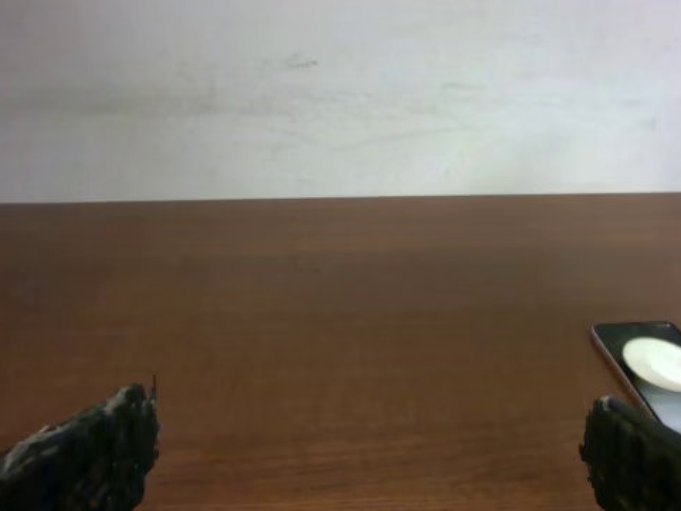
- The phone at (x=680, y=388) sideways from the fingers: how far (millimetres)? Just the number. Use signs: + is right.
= 215
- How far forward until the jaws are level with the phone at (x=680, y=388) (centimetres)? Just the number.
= 18.0
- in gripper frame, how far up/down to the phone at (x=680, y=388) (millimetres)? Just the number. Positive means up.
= -155
